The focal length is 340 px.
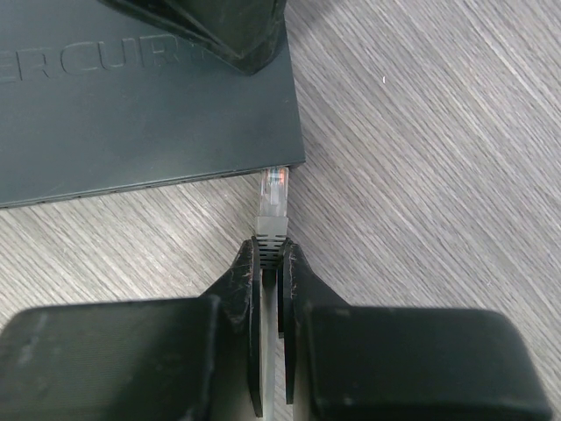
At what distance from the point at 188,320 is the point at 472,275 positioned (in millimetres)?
166

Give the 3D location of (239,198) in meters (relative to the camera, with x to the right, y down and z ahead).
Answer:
(-0.019, -0.005, 0.157)

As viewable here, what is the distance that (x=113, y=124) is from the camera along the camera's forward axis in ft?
0.419

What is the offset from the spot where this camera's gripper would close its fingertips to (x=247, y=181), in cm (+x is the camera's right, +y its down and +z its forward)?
(-1.3, -3.1, 0.8)

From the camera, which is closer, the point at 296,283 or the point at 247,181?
the point at 296,283

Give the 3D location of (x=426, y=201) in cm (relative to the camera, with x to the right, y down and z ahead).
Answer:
(7.0, -0.4, 16.5)

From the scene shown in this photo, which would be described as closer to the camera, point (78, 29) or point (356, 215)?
point (78, 29)

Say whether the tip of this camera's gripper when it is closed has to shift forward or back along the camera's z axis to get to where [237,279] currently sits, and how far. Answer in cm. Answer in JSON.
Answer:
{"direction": "back", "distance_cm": 5.1}

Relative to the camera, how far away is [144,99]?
129 mm

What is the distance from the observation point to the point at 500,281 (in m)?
0.169

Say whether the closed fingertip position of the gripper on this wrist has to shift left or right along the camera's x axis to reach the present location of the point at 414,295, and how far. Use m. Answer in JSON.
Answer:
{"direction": "right", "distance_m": 0.067}

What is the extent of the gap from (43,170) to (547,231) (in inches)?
8.99

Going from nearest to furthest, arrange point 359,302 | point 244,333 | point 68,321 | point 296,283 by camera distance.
point 68,321
point 244,333
point 296,283
point 359,302

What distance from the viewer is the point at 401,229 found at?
164 mm

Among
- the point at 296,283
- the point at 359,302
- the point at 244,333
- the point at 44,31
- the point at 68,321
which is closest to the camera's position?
the point at 68,321

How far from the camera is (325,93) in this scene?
160 mm

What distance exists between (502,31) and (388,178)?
0.305ft

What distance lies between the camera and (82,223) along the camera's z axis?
0.495 feet

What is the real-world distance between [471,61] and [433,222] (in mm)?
80

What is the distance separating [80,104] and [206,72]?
0.159 feet

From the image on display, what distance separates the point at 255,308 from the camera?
0.096 meters

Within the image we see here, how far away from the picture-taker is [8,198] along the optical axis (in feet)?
0.410

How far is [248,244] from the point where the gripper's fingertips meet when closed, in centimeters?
1.8

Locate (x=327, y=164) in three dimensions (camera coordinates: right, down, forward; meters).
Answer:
(0.021, -0.021, 0.160)

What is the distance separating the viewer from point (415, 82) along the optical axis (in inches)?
6.43

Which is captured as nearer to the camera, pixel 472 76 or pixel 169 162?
pixel 169 162

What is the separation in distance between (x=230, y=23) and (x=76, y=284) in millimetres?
127
